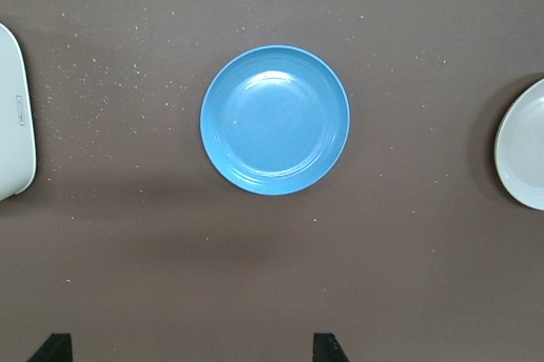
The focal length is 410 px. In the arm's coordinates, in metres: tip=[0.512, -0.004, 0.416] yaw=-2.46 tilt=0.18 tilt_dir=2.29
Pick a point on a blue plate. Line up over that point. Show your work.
Blue plate: at (275, 108)
Spot straight below the gripper: (209, 154)
Offset right in the picture ≈ 0.091 m
Offset up in the picture ≈ 0.058 m
Picture right, in the arm's axes = (cos(yaw), sin(yaw)) = (cos(-2.46), sin(-2.46)) = (-0.777, -0.630)
Picture up, in the arm's axes = (-sin(yaw), cos(yaw)) = (0.630, -0.777)
Move = offset right × picture right + offset up × picture up = 0.091 × (-0.777, -0.630) + 0.058 × (0.630, -0.777) = (-0.034, -0.102) m
New position = tip + move = (0.512, -0.004) + (-0.034, -0.102) = (0.478, -0.106) m
Length of the move = √((-0.034)² + (-0.102)²) = 0.108 m
Lined up before moving (within 0.02 m)? 0.108 ≥ 0.02, so no
